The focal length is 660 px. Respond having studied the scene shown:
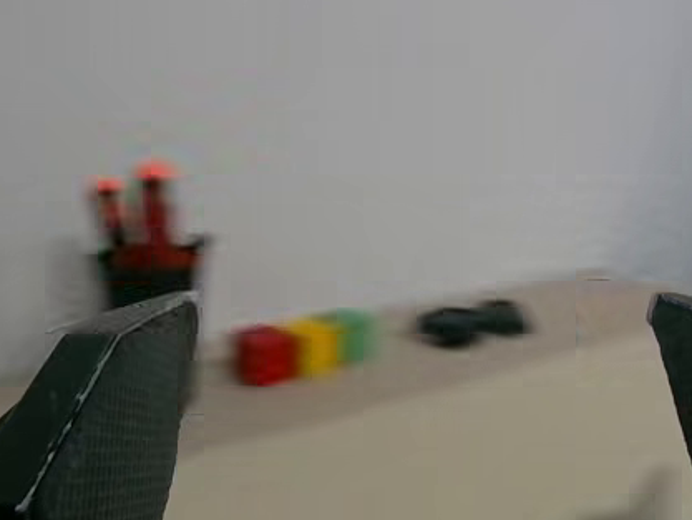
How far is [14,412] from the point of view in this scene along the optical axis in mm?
65

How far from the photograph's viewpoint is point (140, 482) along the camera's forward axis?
3.07 inches

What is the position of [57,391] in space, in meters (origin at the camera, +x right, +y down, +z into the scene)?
(-0.029, 0.013, 0.067)

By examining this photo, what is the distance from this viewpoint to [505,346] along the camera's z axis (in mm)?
692

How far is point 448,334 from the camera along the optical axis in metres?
0.70

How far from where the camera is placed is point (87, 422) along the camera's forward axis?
0.07 metres

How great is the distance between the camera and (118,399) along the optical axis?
7.3 centimetres

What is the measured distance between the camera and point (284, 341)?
0.61 m

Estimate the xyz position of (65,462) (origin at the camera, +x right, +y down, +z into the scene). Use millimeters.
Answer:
(-26, 19, 62)

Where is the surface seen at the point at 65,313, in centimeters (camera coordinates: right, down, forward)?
(-26.2, 5.0, 62.0)

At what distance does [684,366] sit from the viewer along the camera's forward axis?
9.2cm

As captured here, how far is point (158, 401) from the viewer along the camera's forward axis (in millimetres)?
85
